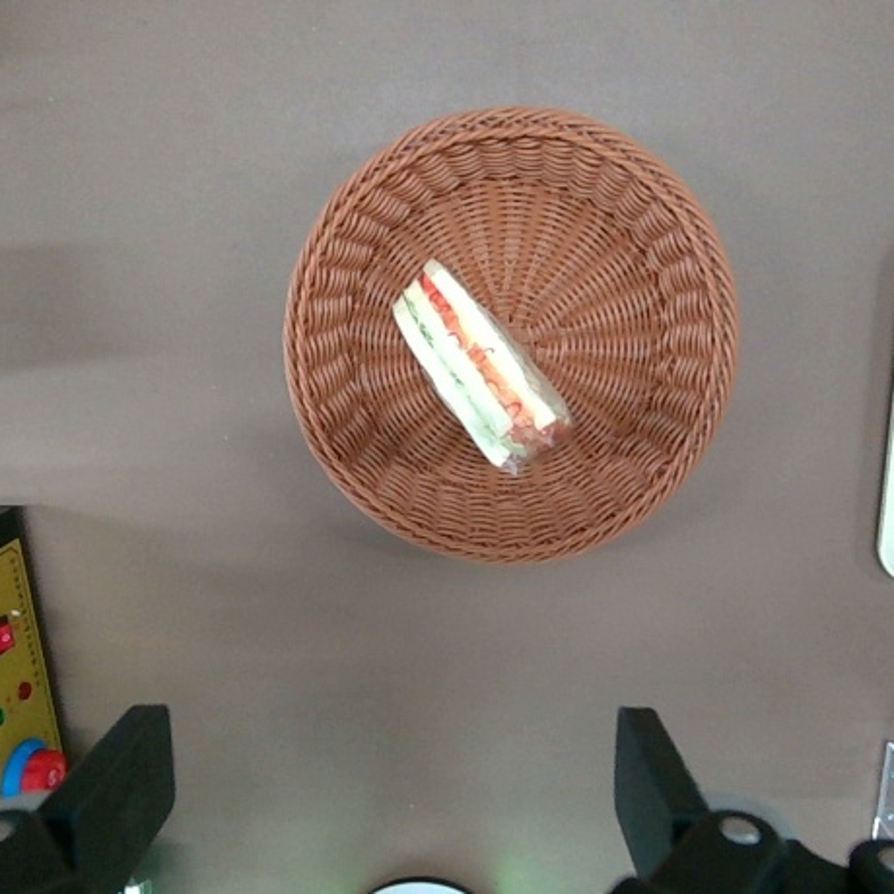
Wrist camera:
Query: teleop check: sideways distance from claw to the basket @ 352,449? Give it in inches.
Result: left by 2.3in
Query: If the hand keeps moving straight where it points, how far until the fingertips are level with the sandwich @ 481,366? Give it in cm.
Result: 30.0cm
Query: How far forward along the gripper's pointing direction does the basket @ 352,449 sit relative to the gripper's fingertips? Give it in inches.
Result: 14.6in
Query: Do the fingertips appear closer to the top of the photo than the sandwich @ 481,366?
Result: no
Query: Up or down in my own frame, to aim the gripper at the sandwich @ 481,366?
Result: up
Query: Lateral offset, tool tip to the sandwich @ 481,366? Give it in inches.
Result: right by 1.1in
